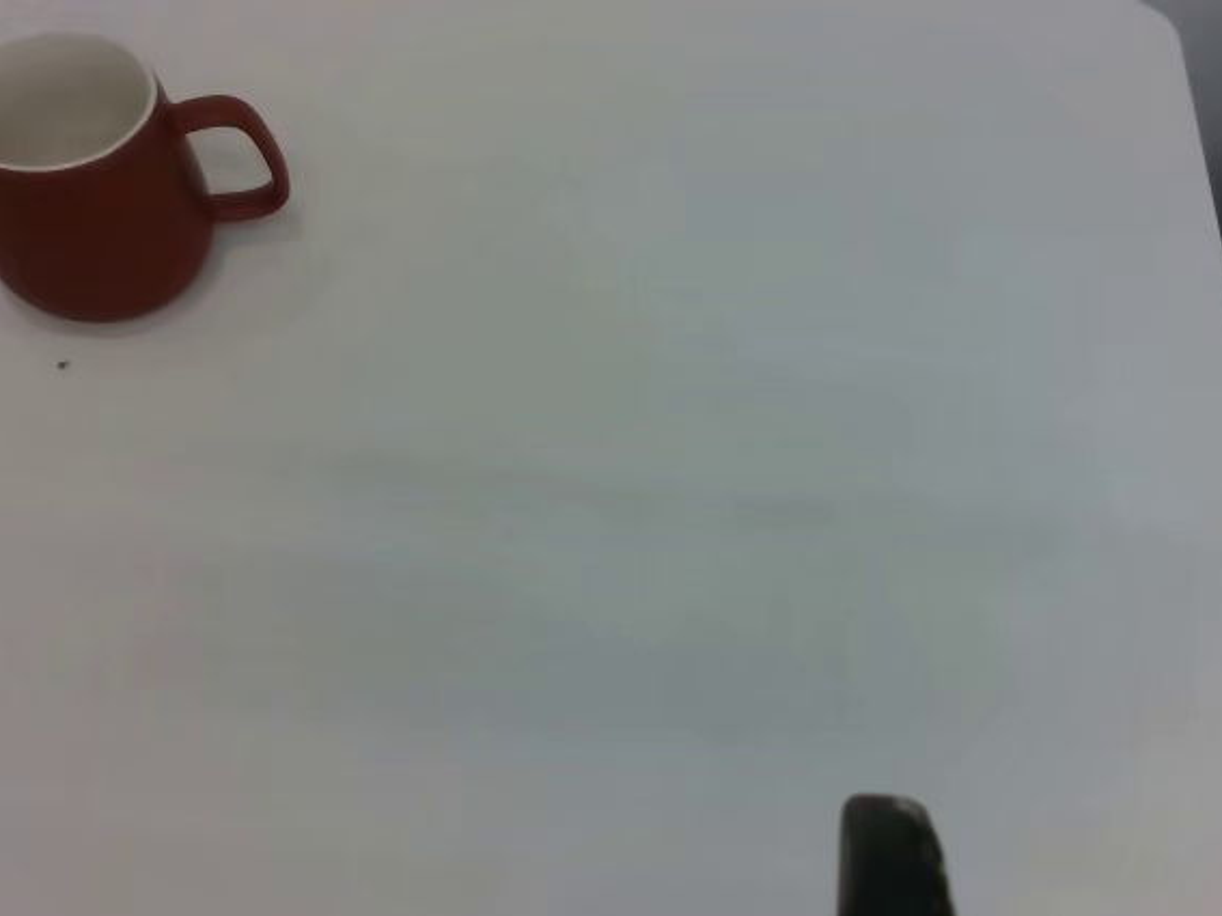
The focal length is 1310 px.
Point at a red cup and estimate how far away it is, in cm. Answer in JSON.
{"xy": [108, 214], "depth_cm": 50.4}
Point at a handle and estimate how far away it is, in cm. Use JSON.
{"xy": [203, 113], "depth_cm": 53.4}
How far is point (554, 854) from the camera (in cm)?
45.9
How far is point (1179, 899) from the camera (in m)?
0.465
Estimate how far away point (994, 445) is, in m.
0.557
